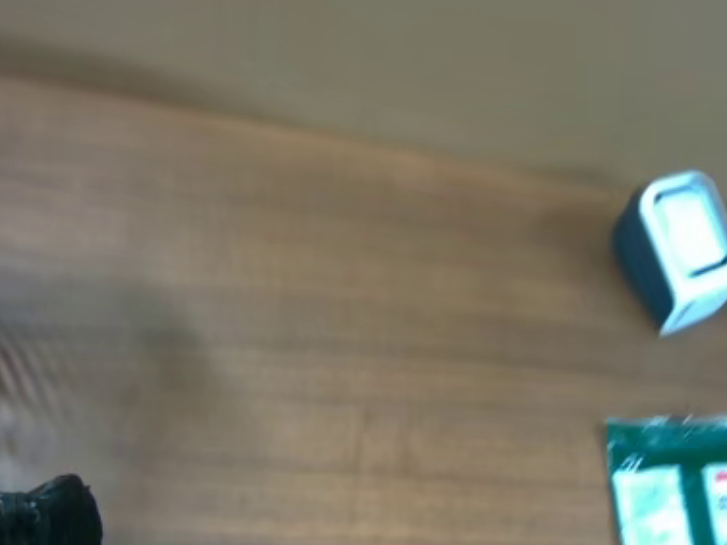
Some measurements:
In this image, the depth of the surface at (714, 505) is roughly 17 in.
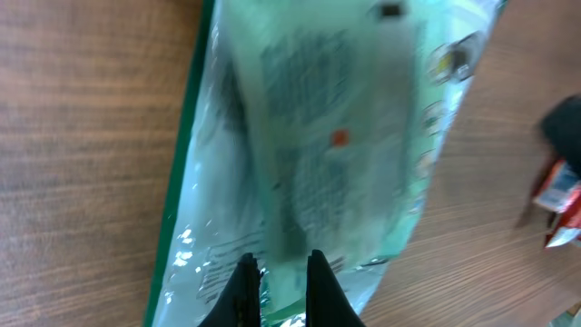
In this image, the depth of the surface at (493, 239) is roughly 11 in.
